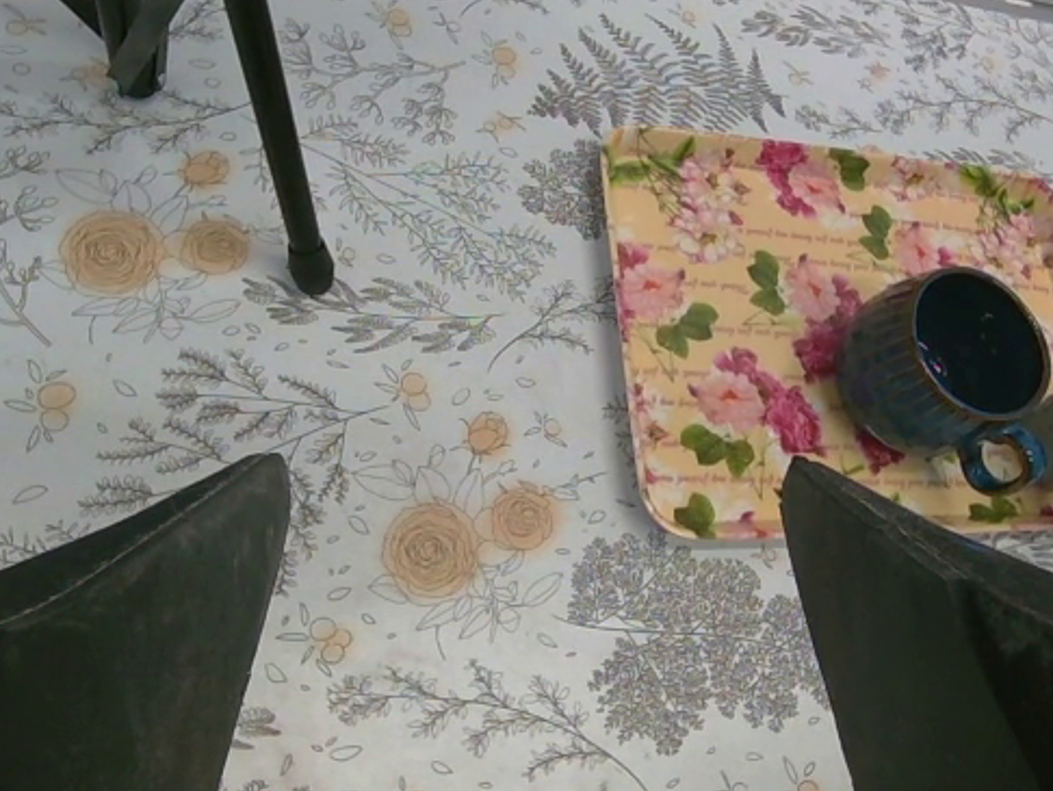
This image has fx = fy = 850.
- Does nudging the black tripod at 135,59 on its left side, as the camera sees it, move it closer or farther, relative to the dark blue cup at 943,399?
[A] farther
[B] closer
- B
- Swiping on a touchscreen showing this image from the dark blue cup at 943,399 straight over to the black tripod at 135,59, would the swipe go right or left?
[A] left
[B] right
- A
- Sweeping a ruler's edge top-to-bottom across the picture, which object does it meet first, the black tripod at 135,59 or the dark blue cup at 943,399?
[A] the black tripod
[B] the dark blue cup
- A
